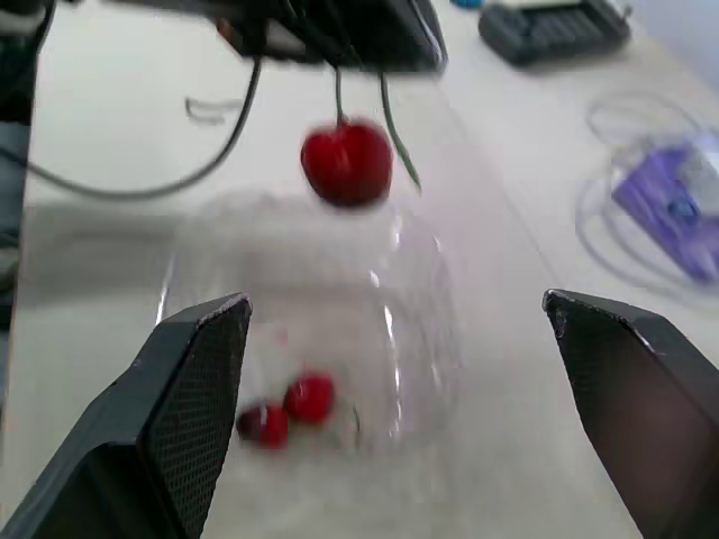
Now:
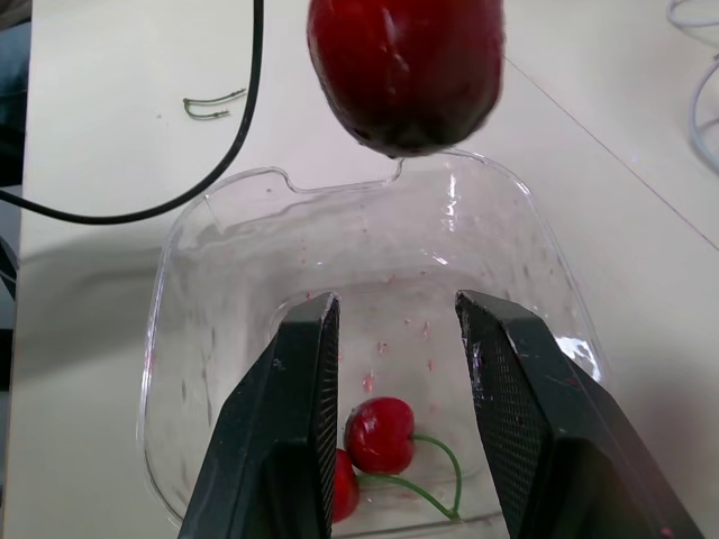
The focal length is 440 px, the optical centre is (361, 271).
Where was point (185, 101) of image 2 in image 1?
[187, 101]
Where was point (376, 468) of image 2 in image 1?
[304, 420]
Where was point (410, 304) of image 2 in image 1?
[347, 308]
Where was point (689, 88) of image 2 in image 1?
[581, 184]
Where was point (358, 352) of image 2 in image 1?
[302, 337]
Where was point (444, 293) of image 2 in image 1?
[373, 306]
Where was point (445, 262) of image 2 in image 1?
[378, 284]
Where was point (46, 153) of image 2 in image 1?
[53, 119]
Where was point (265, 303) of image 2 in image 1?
[235, 288]
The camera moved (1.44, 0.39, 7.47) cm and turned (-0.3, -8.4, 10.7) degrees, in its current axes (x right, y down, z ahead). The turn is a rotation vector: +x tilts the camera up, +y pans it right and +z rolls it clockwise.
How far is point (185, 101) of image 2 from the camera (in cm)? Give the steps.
Same point in image 1: (187, 101)
Lens distortion: small
Without the rotation = (187, 101) rotated by (0.3, 8.4, -10.7) degrees = (231, 135)
Disparity in x = 231 - 185 = 46 px
Pixels from centre = 231 - 361 = -130 px
Depth = (focal length * move right - pixels from centre * move ahead) / disparity = (440 * 1.44 - (-130) * 7.47) / 46 = (633.6 - (-971.1)) / 46 = 1604.7 / 46 = 34.9 cm
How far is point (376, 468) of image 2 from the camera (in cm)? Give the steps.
Same point in image 1: (304, 420)
Lens distortion: small
Without the rotation = (304, 420) rotated by (0.3, 8.4, -10.7) degrees = (397, 419)
Disparity in y = 419 - 468 = -49 px
Pixels from centre = 419 - 271 = 148 px
Depth = (focal length * move down - pixels from centre * move ahead) / disparity = (440 * 0.39 - 148 * 7.47) / (-49) = (171.6 - 1105.56) / (-49) = -933.96 / (-49) = 19.1 cm
